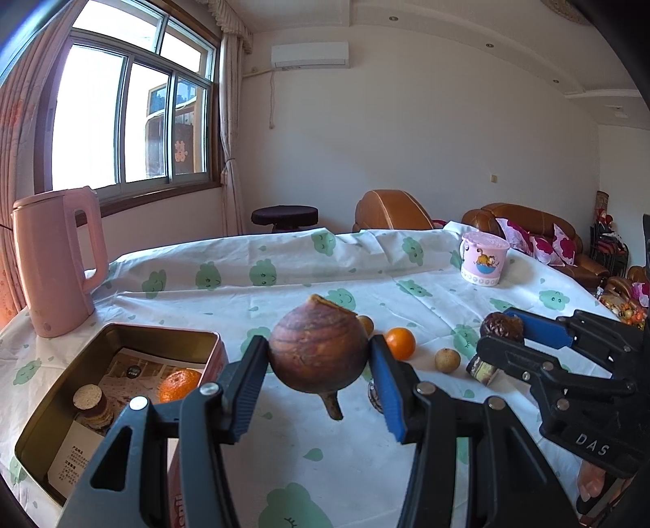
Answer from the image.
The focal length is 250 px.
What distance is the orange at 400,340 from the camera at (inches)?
Roughly 9.1in.
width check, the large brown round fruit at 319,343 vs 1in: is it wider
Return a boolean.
True
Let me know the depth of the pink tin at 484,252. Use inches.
Roughly 14.6in.
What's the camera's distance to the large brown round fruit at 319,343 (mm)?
Roughly 101mm.
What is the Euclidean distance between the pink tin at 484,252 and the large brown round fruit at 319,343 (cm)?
Roughly 40.8cm.
